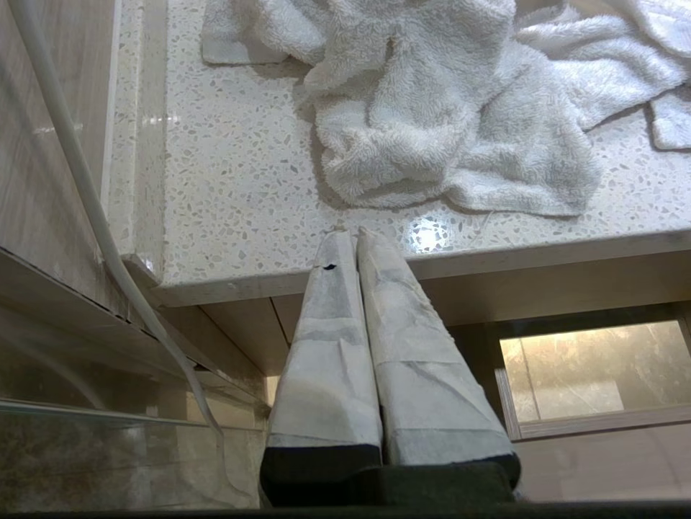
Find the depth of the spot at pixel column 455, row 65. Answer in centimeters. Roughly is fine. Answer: The spot at pixel column 455, row 65 sits about 24 cm away.
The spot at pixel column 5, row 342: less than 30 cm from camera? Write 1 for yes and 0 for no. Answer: 1
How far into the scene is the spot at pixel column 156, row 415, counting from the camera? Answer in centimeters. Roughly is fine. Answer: It's 33 cm away.
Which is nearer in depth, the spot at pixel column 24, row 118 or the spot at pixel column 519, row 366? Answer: the spot at pixel column 24, row 118
